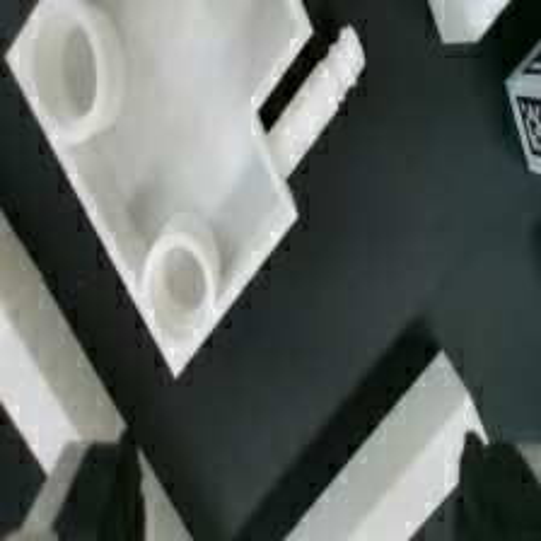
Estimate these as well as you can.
Tell me the distance from the viewpoint to the tag at pixel (525, 109). Round it. Reply in plain English.
Maybe 7 inches.
Estimate the distance from the camera to the flat slab at pixel (170, 158). Round it. Reply in plain English.
7 inches from the camera.
Could you estimate how far point (56, 242) is from the camera? Round it. Reply in plain English.
Estimated at 8 inches.
what depth is point (274, 76) at
Round it. Reply in plain English.
Point (274, 76) sits about 6 inches away.
